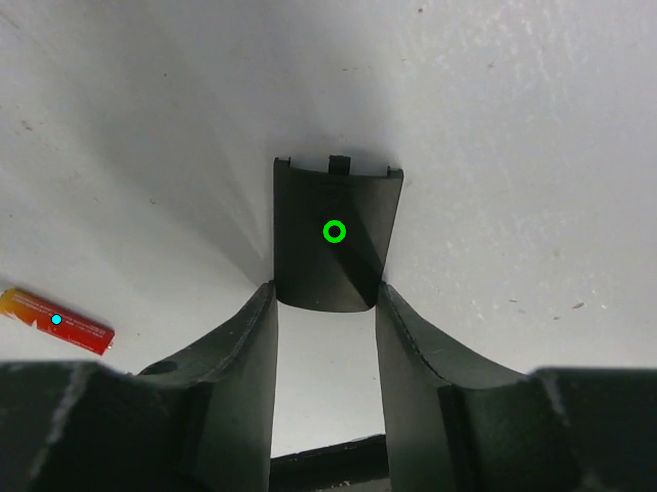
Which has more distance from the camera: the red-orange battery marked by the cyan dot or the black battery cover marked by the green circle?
red-orange battery
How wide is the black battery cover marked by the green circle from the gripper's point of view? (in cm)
3.8
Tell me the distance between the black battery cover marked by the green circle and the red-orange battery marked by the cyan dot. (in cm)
12.1
